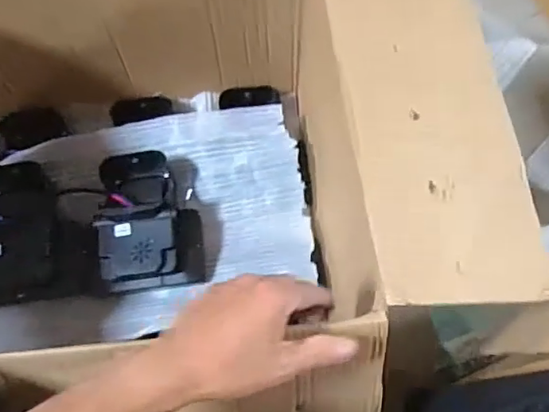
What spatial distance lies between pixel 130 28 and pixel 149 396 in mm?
597

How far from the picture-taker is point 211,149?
83.1cm

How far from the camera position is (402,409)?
2.042 ft

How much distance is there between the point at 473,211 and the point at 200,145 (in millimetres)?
433

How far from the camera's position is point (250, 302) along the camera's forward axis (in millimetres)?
391

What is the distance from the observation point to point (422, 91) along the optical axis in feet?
1.77

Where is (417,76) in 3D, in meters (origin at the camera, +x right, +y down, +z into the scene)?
(0.138, -0.125, 0.543)

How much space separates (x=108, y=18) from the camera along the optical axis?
780 millimetres

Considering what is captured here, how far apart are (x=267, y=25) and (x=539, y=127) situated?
18.86 inches

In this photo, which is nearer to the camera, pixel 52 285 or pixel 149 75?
pixel 52 285

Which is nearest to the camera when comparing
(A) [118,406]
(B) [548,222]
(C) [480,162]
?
(A) [118,406]

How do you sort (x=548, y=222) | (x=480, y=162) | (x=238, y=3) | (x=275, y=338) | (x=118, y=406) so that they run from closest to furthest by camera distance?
(x=118, y=406) < (x=275, y=338) < (x=480, y=162) < (x=238, y=3) < (x=548, y=222)

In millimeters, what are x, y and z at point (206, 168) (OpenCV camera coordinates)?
(-100, -56, 825)

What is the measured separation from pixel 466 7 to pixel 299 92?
1.123 ft

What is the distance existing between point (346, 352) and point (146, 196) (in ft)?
1.52

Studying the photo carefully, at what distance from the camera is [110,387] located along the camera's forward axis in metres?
0.34

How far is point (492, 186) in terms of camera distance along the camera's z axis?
54.7 cm

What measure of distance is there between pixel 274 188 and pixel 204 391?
1.572ft

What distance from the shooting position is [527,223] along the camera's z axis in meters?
0.55

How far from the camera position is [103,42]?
80.3cm

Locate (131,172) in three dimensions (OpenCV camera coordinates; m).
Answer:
(-0.201, -0.048, 0.789)

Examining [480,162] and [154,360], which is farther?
[480,162]

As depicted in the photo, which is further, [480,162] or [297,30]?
[297,30]
